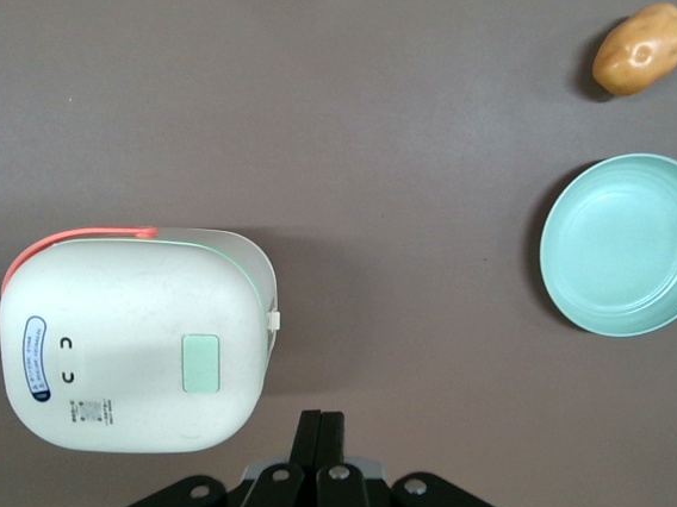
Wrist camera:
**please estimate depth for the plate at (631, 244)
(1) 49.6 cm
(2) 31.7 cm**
(1) 49.6 cm

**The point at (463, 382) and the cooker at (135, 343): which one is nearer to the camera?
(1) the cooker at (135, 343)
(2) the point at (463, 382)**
(1) the cooker at (135, 343)

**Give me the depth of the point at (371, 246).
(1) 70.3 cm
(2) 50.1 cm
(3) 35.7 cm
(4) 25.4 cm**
(2) 50.1 cm

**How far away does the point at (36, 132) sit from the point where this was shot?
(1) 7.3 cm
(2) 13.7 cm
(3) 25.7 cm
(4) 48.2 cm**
(4) 48.2 cm

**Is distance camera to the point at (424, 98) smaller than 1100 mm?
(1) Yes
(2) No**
(1) Yes

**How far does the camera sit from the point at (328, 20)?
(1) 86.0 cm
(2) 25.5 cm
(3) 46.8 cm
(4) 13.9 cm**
(3) 46.8 cm

